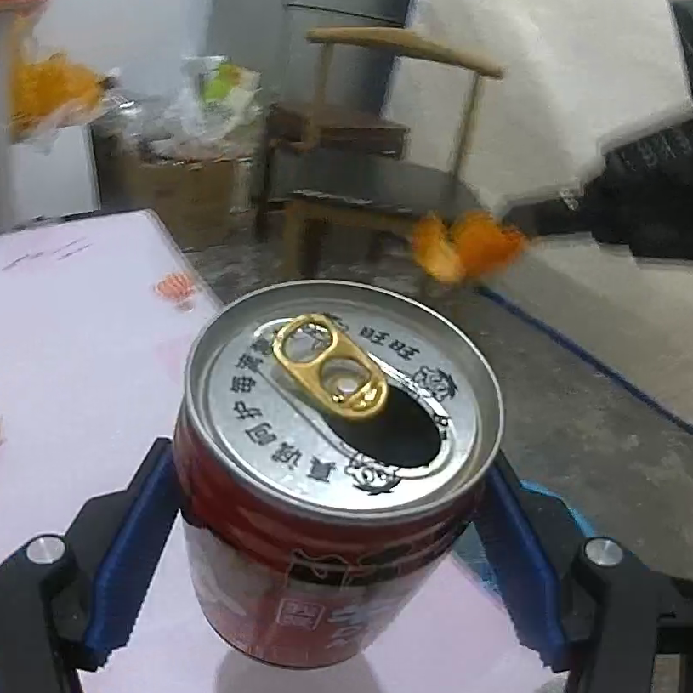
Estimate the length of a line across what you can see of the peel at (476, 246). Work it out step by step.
Actual size ≈ 5.4 cm
Endpoints: (411, 254), (527, 240)
Size in pixels = sqrt((527 - 411)^2 + (254 - 240)^2) = 117 px
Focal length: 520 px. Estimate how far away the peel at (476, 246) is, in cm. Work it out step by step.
Distance from the camera = focal length * actual size / size in pixels = 520 * 5.4 / 117 = 24.0 cm
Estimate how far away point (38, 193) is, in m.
1.411
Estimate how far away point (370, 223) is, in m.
0.914
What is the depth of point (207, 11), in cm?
190.3
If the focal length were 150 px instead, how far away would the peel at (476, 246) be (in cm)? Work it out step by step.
Distance from the camera = focal length * actual size / size in pixels = 150 * 5.4 / 117 = 6.9 cm
